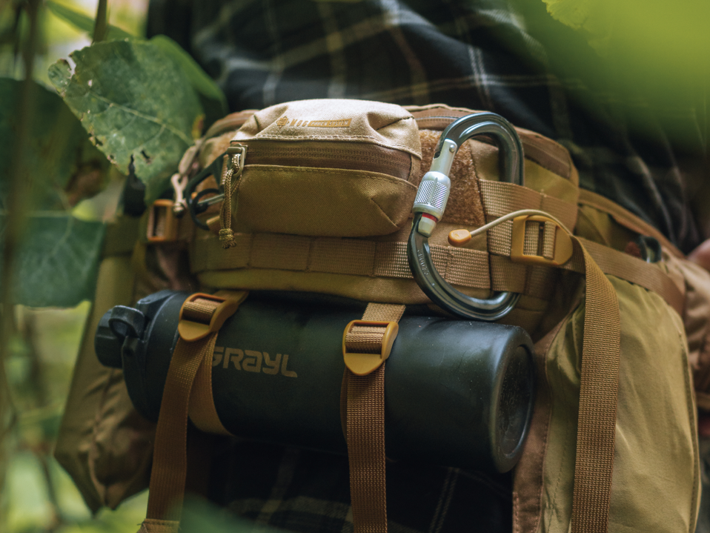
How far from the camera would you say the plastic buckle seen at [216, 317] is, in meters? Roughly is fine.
0.50 m
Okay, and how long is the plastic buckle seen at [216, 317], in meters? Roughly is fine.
0.04 m
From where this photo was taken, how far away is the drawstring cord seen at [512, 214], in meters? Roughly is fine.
0.49 m
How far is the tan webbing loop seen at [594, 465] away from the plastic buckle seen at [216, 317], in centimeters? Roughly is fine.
22 cm
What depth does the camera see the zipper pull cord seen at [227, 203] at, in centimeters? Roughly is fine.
50 cm
